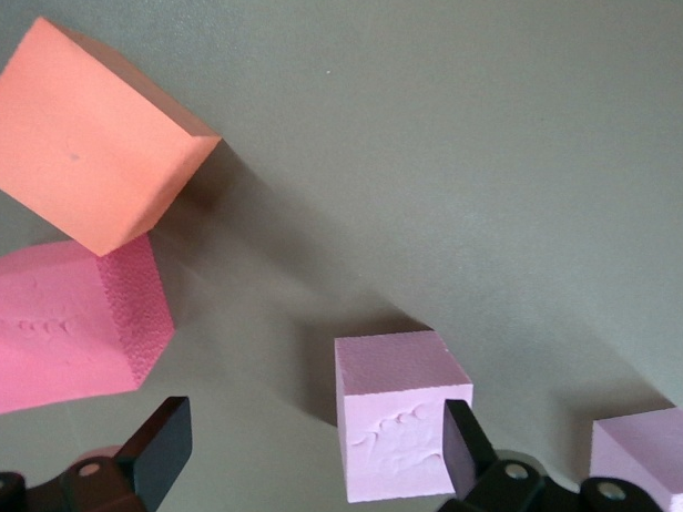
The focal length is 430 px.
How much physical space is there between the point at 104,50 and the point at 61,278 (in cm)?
9.5

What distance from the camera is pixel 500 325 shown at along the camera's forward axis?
10.09 inches

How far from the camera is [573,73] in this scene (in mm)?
221

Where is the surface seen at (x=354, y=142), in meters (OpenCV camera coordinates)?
(0.007, -0.058, 0.221)

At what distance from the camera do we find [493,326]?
10.09 inches

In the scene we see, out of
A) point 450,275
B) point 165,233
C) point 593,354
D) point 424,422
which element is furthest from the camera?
point 593,354

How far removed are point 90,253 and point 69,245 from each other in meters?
0.034

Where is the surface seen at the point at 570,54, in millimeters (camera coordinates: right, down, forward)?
(117, -103, 219)

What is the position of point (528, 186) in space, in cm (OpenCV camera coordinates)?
(10.3, -3.8, 23.5)

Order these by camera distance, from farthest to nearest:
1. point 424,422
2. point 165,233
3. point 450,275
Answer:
point 450,275
point 165,233
point 424,422

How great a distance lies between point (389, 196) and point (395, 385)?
3.81 inches

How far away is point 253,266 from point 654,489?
0.253m

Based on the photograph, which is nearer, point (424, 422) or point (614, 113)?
point (424, 422)

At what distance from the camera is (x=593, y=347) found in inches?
10.48

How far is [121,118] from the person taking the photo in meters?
0.153

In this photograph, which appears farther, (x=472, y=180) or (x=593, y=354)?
(x=593, y=354)

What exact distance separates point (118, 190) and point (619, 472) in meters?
0.318

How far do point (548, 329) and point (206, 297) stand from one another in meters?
0.203

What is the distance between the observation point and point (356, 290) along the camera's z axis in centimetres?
24.3

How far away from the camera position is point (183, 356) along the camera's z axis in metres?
0.243

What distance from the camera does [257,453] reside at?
0.870 ft

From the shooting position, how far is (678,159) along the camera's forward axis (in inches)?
9.38
